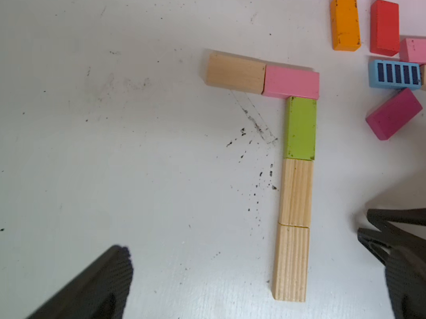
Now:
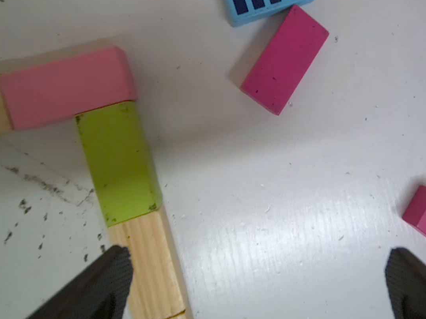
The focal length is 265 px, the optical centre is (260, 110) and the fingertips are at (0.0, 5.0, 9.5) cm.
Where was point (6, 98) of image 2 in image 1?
[266, 76]
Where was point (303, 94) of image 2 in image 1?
[397, 136]
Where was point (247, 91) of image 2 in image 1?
[368, 122]
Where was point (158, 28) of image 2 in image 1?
[334, 72]
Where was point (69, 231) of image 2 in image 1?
[258, 155]
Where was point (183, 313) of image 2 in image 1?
[307, 228]
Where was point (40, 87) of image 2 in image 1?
[281, 77]
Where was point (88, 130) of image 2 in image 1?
[295, 106]
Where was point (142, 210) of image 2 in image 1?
[306, 157]
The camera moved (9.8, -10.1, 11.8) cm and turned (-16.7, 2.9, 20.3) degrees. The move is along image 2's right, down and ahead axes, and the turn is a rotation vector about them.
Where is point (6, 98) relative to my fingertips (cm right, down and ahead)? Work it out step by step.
Same point in image 1: (266, 76)
Lens distortion: small
Without the rotation = (266, 76) rotated by (16.7, -2.9, -20.3) degrees = (225, -4)
Shift in x = 225 - 6 = 219 px
Pixels from centre = 225 - 260 = -35 px
Depth = (focal length * move right - pixels from centre * move ahead) / shift = (265 * 9.8 - (-35) * 11.8) / 219 = (2597 - (-413)) / 219 = 3010 / 219 = 13.7 cm
Right of the camera = (x - centre x) * depth / focal length = (6 - 260) * 13.7 / 265 = -13.1 cm
Down from the camera = (y - centre y) * depth / focal length = (98 - 110) * 13.7 / 265 = -0.6 cm
Offset = (right, down, depth) - fingertips = (-13.1, -0.6, 13.7) - (0.0, 5.0, 9.5) = (-13.1, -5.6, 4.2) cm
Between the fingers? no
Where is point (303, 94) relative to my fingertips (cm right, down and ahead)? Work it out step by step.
Same point in image 1: (397, 136)
Lens distortion: small
Without the rotation = (397, 136) rotated by (16.7, -2.9, -20.3) degrees = (372, 12)
Shift in y = 12 - 94 = -82 px
Pixels from centre = 12 - 110 = -98 px
Depth = (focal length * move down - pixels from centre * move ahead) / shift = (265 * (-10.1) - (-98) * 11.8) / (-82) = (-2676.5 - (-1156.4)) / (-82) = -1520.1 / (-82) = 18.5 cm
Right of the camera = (x - centre x) * depth / focal length = (303 - 260) * 18.5 / 265 = 3.0 cm
Down from the camera = (y - centre y) * depth / focal length = (94 - 110) * 18.5 / 265 = -1.1 cm
Offset = (right, down, depth) - fingertips = (3.0, -1.1, 18.5) - (0.0, 5.0, 9.5) = (3.0, -6.1, 9.0) cm
Between the fingers? no
